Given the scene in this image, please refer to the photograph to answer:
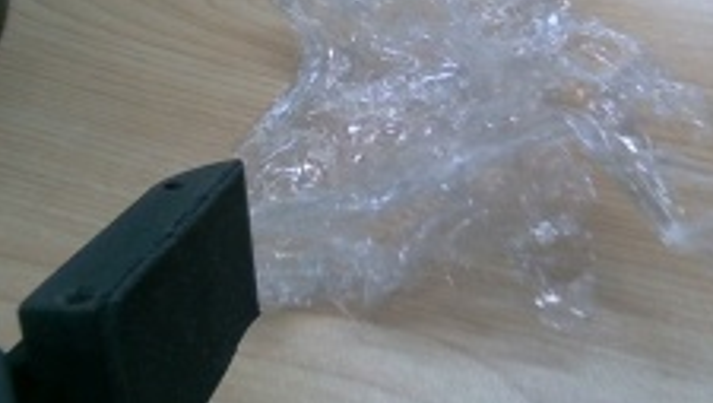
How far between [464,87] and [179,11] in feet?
0.364

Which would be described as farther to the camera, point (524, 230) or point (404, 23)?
point (404, 23)

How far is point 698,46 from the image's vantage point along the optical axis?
0.181 meters

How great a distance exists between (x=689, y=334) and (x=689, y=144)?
0.052 metres

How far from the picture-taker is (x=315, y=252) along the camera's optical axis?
0.156 m

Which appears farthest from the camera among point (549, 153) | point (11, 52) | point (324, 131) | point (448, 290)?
point (11, 52)

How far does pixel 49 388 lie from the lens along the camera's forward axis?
0.069m

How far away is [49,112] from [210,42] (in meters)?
0.050

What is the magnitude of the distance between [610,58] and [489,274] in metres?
0.057

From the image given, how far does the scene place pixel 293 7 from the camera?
0.185 m

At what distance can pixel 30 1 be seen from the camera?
0.250 meters

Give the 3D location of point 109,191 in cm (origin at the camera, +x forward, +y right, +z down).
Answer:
(19.4, -6.4, -0.3)

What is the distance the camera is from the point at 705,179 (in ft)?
0.519

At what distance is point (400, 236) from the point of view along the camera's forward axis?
0.472 feet

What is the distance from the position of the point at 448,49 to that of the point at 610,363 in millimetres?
87

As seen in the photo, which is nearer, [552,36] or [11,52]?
[552,36]

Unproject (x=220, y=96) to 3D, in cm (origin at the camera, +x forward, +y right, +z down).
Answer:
(20.6, -3.8, -3.1)

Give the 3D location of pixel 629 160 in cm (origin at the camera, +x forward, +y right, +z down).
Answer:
(12.6, 5.2, -0.8)

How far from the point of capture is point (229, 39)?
0.219 metres

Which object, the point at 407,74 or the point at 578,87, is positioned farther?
the point at 407,74

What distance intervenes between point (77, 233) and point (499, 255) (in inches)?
4.39

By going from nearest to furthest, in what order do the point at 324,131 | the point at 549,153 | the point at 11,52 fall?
the point at 549,153 < the point at 324,131 < the point at 11,52

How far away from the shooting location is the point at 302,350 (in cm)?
15.6
